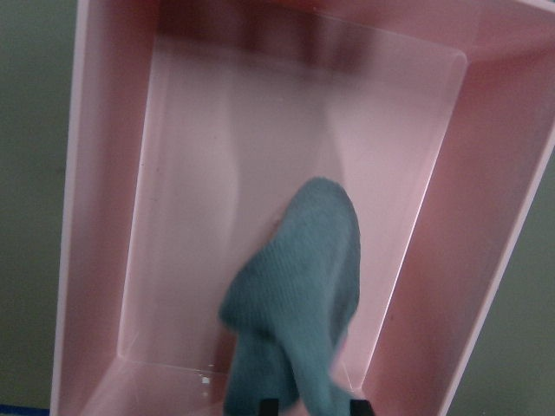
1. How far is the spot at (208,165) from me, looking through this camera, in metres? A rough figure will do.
roughly 0.30 m
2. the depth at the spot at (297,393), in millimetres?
roughly 162 mm
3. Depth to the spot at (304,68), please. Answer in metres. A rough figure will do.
roughly 0.29 m
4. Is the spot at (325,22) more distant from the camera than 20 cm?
yes
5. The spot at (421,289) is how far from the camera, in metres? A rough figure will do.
roughly 0.30 m
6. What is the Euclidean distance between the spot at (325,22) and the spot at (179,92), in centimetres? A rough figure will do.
roughly 11 cm
